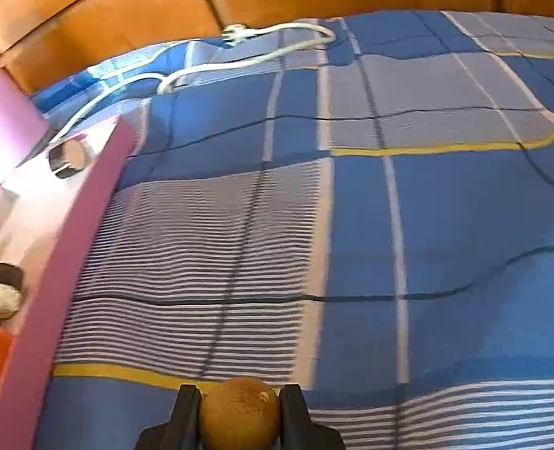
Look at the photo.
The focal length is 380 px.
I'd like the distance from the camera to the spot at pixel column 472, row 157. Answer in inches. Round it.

8 in

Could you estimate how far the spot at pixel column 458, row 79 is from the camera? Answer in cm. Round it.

27 cm

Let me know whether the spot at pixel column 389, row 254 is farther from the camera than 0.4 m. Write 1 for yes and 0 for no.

0

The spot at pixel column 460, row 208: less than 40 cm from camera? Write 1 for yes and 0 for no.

1

